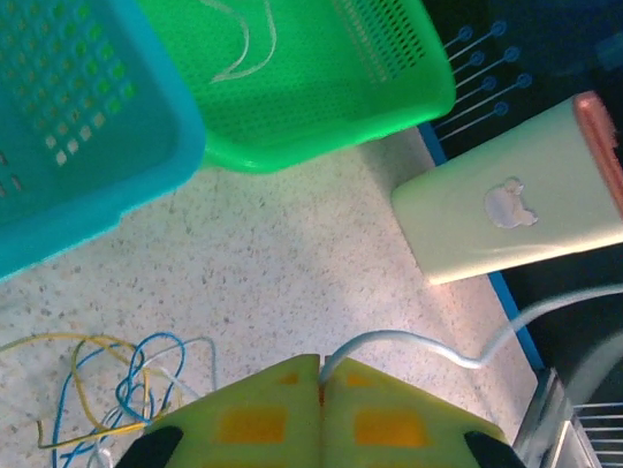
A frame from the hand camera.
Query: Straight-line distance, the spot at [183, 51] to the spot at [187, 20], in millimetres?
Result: Measured point to point, the spot at [183, 51] and the spot at [187, 20] are 33 millimetres apart.
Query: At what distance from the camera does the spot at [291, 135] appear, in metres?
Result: The spot at [291, 135] appears at a camera distance of 0.411 metres.
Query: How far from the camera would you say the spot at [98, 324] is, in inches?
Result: The estimated depth of the spot at [98, 324] from the camera is 10.1 inches.
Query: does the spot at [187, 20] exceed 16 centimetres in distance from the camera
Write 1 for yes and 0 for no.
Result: 1
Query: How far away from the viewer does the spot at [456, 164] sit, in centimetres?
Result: The distance between the lens and the spot at [456, 164] is 44.0 centimetres.
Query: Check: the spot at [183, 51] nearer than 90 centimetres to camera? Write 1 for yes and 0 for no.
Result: 1
